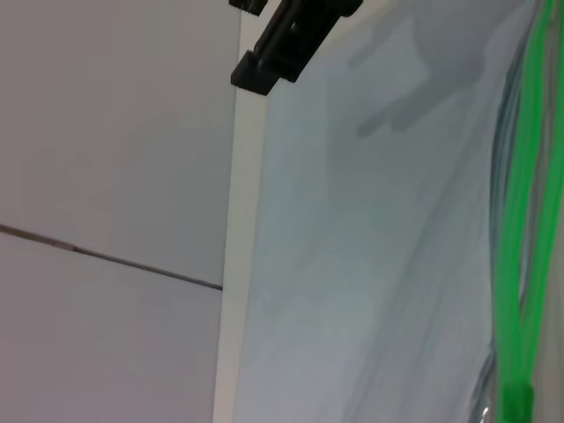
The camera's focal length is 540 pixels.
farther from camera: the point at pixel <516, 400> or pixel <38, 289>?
pixel <38, 289>
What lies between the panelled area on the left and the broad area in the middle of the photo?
A narrow cream-coloured band lies between the two areas.
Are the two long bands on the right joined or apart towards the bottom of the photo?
Joined together.
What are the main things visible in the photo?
Black angular parts, green strips, pale panels and a bluish-grey surface.
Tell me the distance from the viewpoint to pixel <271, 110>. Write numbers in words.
forty-five centimetres
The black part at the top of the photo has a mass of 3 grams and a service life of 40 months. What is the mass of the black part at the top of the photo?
The mass of the black part is 3 grams.
